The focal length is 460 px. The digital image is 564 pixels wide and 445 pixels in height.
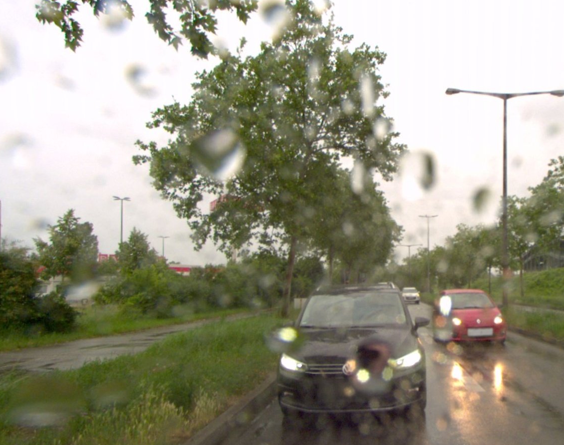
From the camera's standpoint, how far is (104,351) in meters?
13.4

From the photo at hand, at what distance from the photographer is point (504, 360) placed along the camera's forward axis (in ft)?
29.7

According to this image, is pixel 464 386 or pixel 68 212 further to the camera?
pixel 68 212

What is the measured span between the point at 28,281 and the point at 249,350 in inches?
354

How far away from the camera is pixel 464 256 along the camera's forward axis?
7080 centimetres

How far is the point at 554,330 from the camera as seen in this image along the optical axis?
420 inches

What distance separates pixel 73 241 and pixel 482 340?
2562 cm

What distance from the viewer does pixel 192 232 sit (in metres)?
19.1

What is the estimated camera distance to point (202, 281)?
101 ft

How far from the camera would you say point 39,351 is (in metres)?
14.0

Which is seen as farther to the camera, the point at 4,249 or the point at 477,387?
the point at 4,249

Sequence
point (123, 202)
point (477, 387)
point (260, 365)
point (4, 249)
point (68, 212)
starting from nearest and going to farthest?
point (477, 387) < point (260, 365) < point (4, 249) < point (68, 212) < point (123, 202)

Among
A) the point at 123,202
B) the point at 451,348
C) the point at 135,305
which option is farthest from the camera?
the point at 123,202

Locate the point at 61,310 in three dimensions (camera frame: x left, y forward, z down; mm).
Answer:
(6989, 16900, 3052)

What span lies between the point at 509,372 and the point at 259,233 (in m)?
14.1

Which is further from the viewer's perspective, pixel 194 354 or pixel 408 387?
pixel 194 354

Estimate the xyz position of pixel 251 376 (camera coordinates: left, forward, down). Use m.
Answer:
(0.47, 7.82, 2.62)

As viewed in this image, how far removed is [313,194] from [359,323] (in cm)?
984

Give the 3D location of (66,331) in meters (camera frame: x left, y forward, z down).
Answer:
(6.92, 16.98, 3.78)

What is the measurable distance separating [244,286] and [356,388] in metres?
32.7

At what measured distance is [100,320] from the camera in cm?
1937

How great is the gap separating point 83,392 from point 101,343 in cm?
905

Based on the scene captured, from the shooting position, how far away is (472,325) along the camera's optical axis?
35.5 ft
